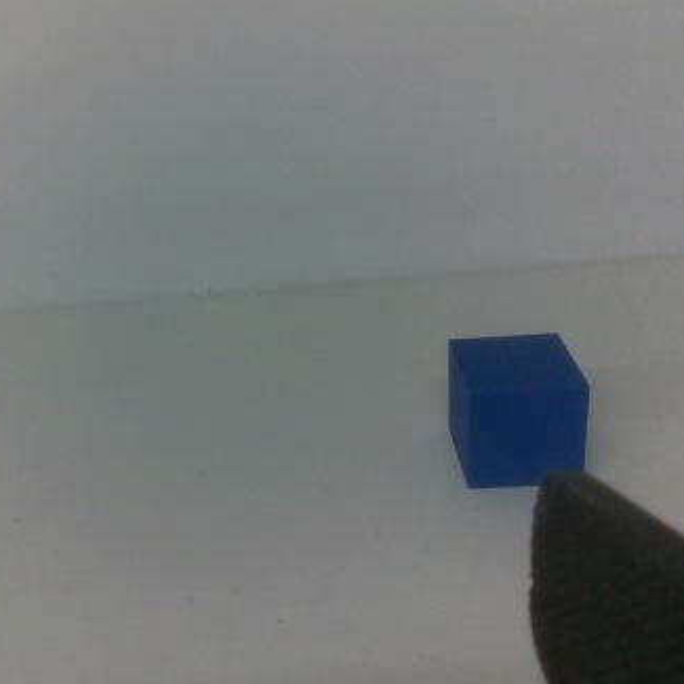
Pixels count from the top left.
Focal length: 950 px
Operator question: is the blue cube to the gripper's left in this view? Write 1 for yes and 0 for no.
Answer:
0
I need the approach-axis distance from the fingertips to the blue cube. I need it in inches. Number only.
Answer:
10.1
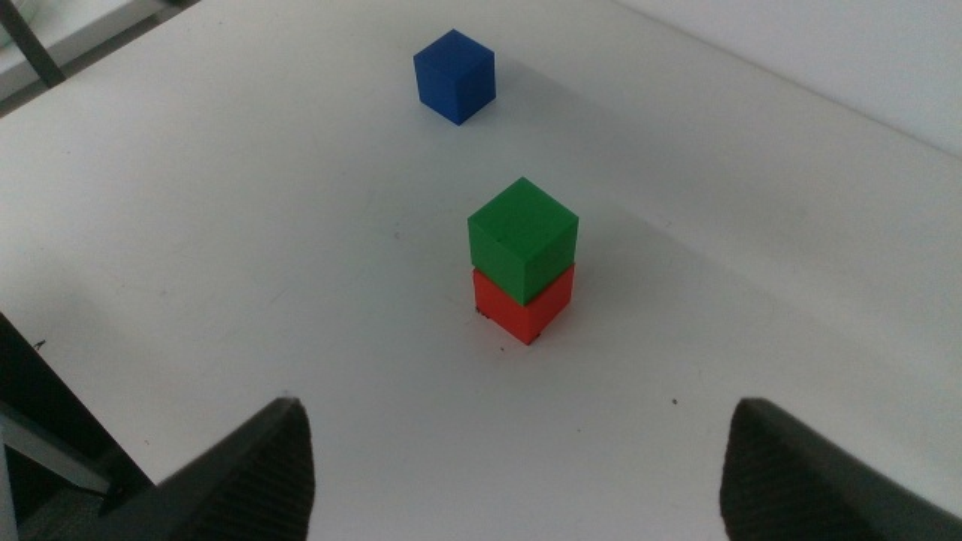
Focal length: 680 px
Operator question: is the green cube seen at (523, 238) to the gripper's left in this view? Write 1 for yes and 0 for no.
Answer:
0
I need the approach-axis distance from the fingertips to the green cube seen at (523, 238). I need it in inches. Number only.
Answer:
10.9
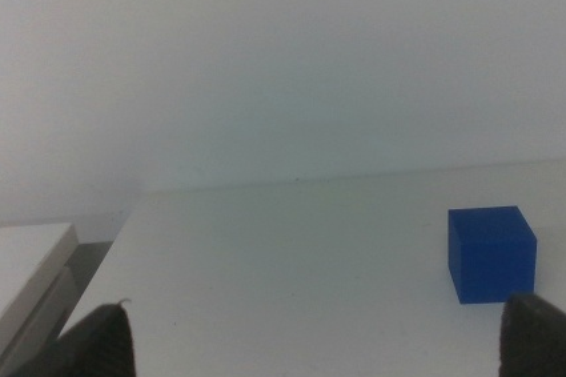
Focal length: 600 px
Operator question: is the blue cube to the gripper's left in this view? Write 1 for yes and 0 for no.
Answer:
0
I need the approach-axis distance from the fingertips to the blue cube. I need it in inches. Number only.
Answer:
10.1
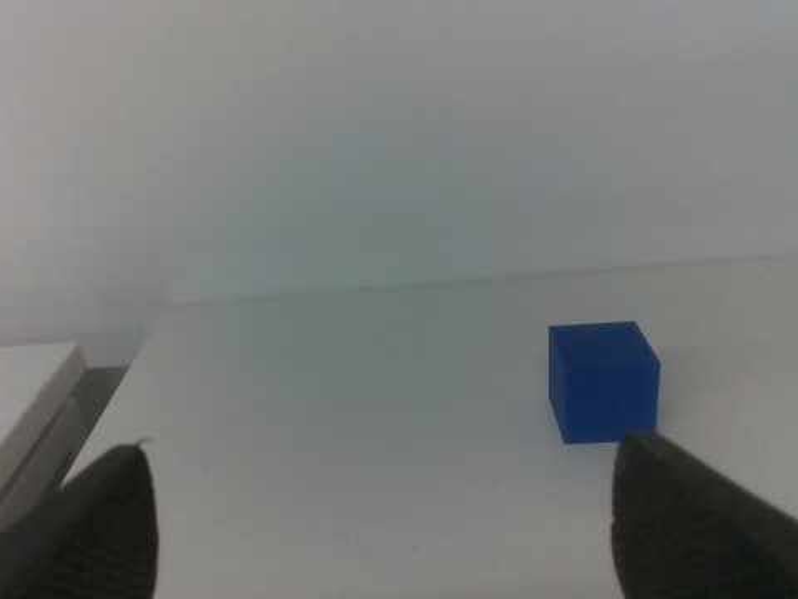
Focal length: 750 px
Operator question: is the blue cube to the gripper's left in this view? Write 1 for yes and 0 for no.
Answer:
0
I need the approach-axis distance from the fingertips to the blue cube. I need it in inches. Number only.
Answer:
10.1
